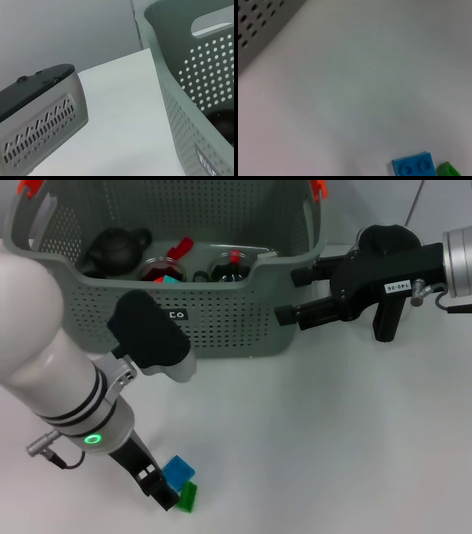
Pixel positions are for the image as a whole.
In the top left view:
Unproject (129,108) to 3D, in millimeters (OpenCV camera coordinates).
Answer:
(18, 30, 624)

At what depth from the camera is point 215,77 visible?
0.51 m

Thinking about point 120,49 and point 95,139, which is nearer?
point 95,139

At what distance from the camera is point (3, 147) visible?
255mm

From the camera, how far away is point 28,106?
268 mm

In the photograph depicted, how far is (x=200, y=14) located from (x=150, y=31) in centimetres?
11.2

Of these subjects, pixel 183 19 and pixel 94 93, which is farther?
pixel 94 93

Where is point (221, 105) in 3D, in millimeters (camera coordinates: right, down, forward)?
(132, 22, 531)

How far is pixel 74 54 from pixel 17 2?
148 mm

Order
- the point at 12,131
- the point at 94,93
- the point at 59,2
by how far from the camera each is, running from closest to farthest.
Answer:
the point at 12,131 → the point at 94,93 → the point at 59,2

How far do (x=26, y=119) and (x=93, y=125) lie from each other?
0.35 metres

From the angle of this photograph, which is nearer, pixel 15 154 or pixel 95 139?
pixel 15 154

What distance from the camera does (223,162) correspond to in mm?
301

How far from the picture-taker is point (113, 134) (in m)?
0.58

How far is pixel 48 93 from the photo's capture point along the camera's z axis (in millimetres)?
279

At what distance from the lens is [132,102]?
634 mm

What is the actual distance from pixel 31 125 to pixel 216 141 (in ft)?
0.41

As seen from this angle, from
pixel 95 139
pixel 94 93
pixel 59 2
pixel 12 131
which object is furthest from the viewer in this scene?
pixel 59 2

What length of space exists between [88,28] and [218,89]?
377mm

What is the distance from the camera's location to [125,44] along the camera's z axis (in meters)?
0.86

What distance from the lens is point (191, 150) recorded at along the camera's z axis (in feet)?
1.28

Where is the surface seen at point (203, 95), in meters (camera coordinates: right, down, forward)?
(0.106, 0.009, 0.517)

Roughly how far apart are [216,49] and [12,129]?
0.31 meters
